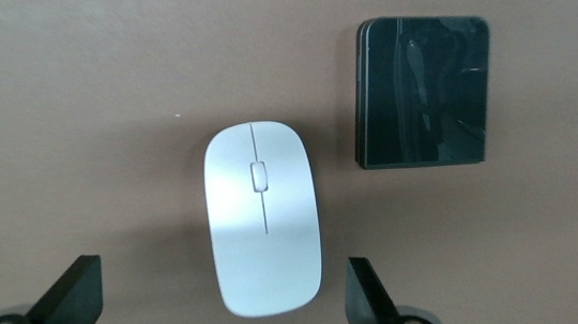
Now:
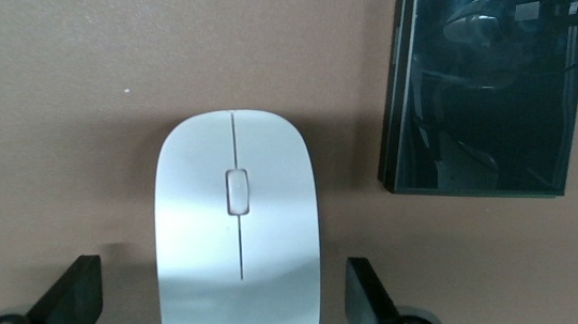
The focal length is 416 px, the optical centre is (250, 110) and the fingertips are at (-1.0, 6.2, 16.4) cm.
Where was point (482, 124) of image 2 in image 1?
[422, 118]
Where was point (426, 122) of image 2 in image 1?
[383, 120]
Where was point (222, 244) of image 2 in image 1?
[252, 210]
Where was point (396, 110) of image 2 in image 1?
[362, 113]
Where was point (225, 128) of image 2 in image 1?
[247, 135]
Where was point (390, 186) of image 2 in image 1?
[362, 164]
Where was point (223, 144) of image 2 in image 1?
[247, 147]
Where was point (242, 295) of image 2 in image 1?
[268, 243]
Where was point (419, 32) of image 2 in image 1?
[371, 60]
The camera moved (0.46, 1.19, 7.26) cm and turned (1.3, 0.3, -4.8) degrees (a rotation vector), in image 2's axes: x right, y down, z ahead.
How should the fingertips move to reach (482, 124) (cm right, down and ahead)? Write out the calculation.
In image 1: (422, 118)
Lens distortion: small
With the camera's turn undone = (422, 118) rotated by (-1.3, -0.3, 4.8) degrees = (418, 142)
Parallax in x = 418 − 482 = -64 px
Pixels from centre = 418 − 250 = 168 px
Depth = (focal length × move right − pixels from centre × move ahead) / parallax = (416 × 0.46 − 168 × 7.26) / (-64) = (191.36 − 1219.68) / (-64) = -1028.32 / (-64) = 16.1 cm
Right of the camera = (x − centre x) × depth / focal length = (482 − 250) × 16.1 / 416 = 9.0 cm
Down from the camera = (y − centre y) × depth / focal length = (124 − 110) × 16.1 / 416 = 0.5 cm
Offset = (right, down, depth) − fingertips = (9.0, 0.5, 16.1) − (-1.0, 6.2, 16.4) = (10.0, -5.7, -0.3) cm
Is that point where the fingertips would close? no
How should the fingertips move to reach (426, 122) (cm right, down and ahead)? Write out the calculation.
In image 1: (383, 120)
Lens distortion: small
With the camera's turn undone = (383, 120) rotated by (-1.3, -0.3, 4.8) degrees = (379, 140)
Parallax in x = 379 − 426 = -47 px
Pixels from centre = 379 − 250 = 129 px
Depth = (focal length × move right − pixels from centre × move ahead) / parallax = (416 × 0.46 − 129 × 7.26) / (-47) = (191.36 − 936.54) / (-47) = -745.18 / (-47) = 15.9 cm
Right of the camera = (x − centre x) × depth / focal length = (426 − 250) × 15.9 / 416 = 6.7 cm
Down from the camera = (y − centre y) × depth / focal length = (122 − 110) × 15.9 / 416 = 0.5 cm
Offset = (right, down, depth) − fingertips = (6.7, 0.5, 15.9) − (-1.0, 6.2, 16.4) = (7.7, -5.7, -0.5) cm
Is that point where the fingertips would close? no
